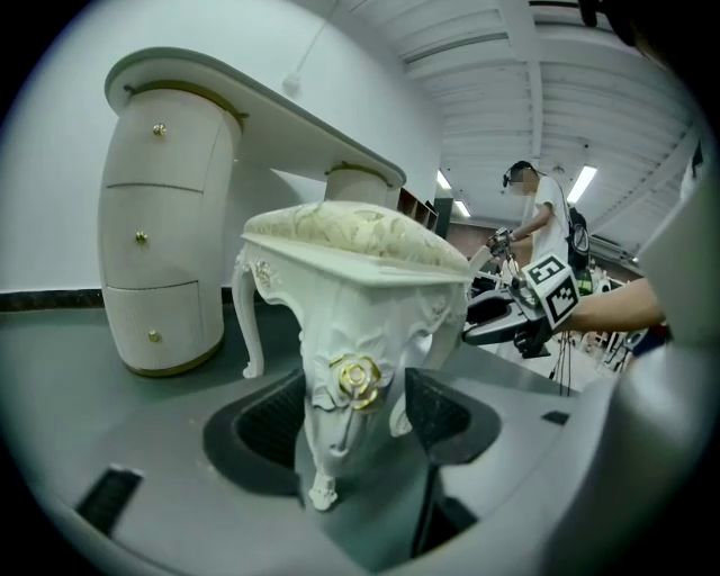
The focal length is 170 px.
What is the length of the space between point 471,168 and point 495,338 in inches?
162.18

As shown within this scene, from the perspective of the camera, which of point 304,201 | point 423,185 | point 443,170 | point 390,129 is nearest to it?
point 304,201

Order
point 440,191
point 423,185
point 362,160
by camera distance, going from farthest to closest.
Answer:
point 440,191, point 423,185, point 362,160

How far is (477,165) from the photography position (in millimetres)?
2526

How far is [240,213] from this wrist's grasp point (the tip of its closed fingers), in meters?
0.957

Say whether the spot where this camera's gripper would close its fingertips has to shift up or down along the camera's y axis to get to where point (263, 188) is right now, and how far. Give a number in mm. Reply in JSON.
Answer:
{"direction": "up", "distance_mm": 568}

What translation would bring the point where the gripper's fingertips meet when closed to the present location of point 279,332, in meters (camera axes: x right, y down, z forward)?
(-0.341, 0.140, 0.548)

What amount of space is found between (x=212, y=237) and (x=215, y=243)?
1.13 inches

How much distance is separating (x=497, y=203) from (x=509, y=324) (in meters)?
5.591

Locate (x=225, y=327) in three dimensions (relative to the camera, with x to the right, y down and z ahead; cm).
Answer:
(-54.5, 17.1, 57.7)

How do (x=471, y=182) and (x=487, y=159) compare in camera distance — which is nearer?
(x=487, y=159)

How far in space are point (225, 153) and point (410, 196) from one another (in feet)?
4.713

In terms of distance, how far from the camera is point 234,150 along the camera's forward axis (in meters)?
0.352

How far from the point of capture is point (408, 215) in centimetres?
150.5

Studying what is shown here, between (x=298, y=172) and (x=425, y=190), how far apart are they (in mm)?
1576

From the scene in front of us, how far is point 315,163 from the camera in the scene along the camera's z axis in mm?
631

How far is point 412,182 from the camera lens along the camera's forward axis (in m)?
1.548

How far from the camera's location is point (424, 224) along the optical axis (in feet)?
5.614

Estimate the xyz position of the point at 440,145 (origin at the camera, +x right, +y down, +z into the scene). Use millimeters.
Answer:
(1070, -1856, 1720)

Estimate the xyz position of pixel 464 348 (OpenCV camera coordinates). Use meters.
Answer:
(0.558, 0.330, 0.788)

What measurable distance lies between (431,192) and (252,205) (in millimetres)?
1975

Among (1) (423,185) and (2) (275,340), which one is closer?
(2) (275,340)

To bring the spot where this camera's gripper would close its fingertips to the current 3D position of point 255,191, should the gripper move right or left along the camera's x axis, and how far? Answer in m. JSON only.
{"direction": "left", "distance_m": 0.540}

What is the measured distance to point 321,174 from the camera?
75.5 cm

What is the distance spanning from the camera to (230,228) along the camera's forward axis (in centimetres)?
70.4

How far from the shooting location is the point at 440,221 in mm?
2198

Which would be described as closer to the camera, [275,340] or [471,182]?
[275,340]
